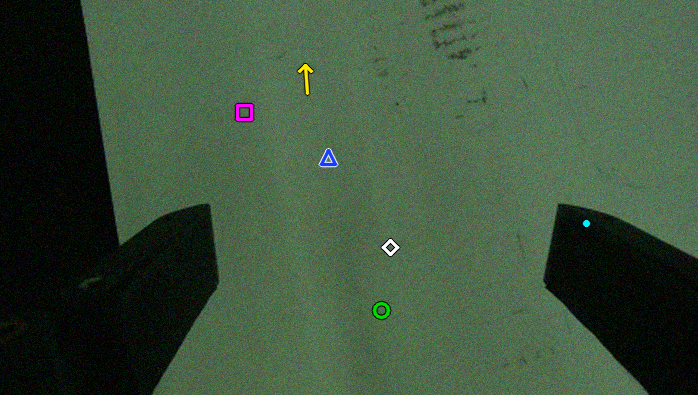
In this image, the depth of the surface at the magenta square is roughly 23.0 centimeters.
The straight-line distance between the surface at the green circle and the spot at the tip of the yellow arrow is 16.3 centimeters.
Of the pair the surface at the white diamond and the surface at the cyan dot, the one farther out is the surface at the white diamond.
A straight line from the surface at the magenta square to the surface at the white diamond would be 12.7 centimeters long.
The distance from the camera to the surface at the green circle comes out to 21.3 centimeters.
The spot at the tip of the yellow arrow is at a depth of 23.6 centimeters.
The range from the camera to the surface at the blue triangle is 22.7 centimeters.
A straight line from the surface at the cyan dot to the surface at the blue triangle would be 16.2 centimeters long.
